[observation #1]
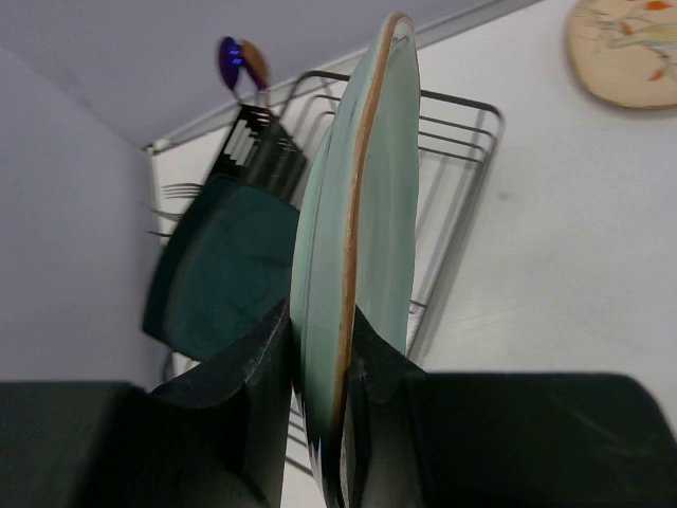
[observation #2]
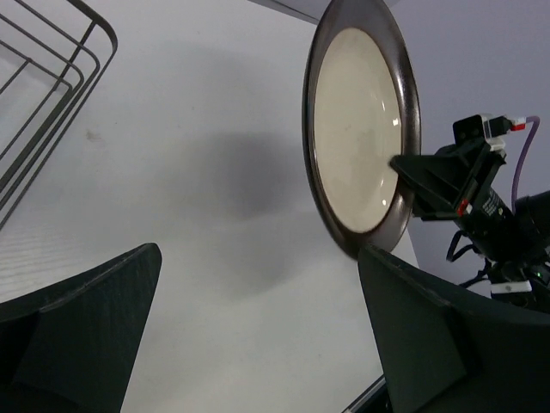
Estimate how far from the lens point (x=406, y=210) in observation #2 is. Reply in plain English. Its depth is about 0.359 m.
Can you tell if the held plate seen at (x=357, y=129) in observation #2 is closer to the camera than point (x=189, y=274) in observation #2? yes
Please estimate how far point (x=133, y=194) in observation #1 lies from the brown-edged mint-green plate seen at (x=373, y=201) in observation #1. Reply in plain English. About 0.579 m, straight-line.
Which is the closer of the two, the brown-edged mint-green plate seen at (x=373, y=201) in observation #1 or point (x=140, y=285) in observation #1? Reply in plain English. The nearer one is the brown-edged mint-green plate seen at (x=373, y=201) in observation #1.
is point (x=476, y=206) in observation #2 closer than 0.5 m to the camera yes
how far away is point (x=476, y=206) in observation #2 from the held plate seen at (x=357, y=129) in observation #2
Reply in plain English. My estimate is 0.164 m.
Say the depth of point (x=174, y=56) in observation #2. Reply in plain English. That's 0.459 m.
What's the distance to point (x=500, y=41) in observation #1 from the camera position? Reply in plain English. Maybe 0.561 m.
